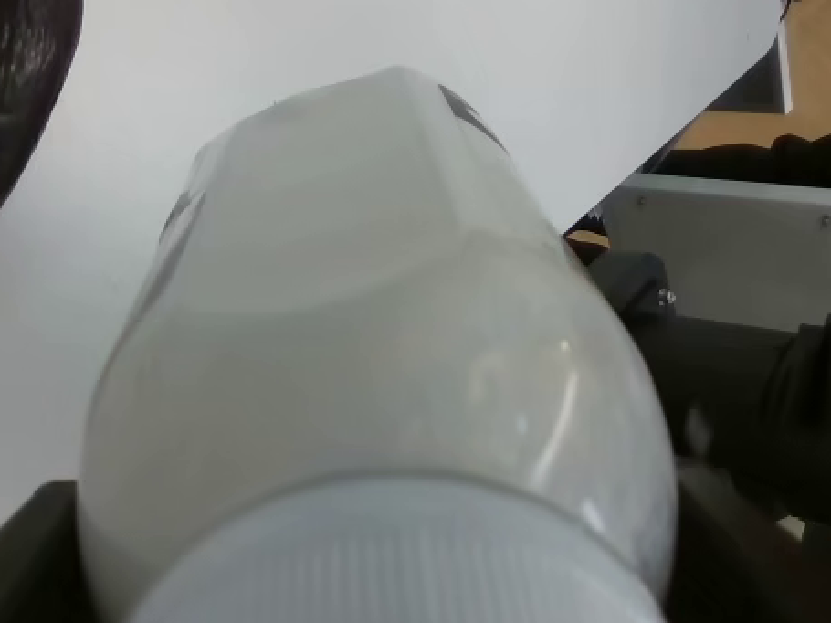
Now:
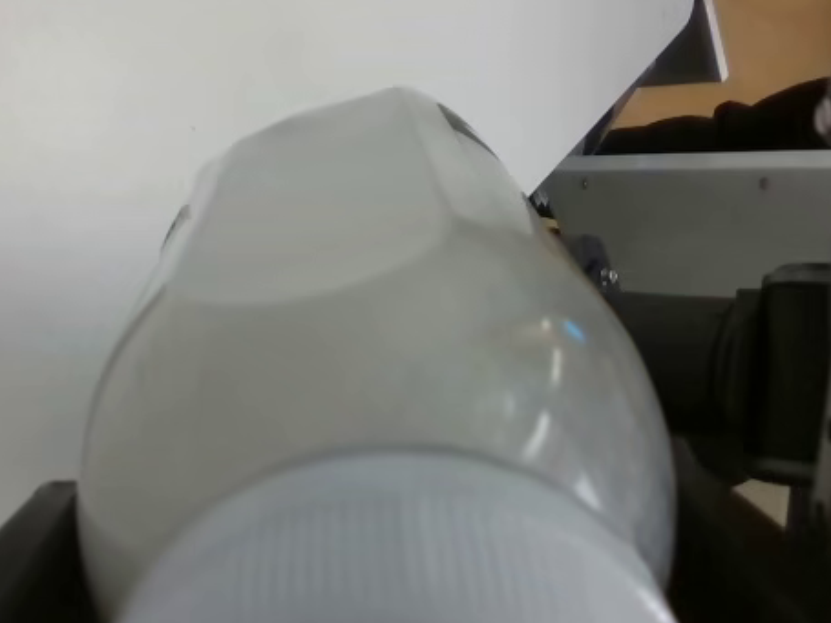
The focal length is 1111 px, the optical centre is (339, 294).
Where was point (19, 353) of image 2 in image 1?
[83, 307]
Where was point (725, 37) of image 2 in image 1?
[793, 70]
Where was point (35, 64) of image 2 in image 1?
[130, 23]
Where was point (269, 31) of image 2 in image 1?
[358, 15]
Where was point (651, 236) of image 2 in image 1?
[701, 261]
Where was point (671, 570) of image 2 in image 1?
on the gripper
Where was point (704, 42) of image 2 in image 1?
[773, 72]
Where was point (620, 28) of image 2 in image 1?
[701, 48]
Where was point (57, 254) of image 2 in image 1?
[130, 214]
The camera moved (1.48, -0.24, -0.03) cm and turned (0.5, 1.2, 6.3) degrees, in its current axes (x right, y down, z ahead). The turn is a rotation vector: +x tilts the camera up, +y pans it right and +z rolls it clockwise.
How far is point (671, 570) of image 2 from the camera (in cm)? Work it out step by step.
Same point in image 1: it moves with the camera, so can't triangulate
Depth ≈ 9.9 cm
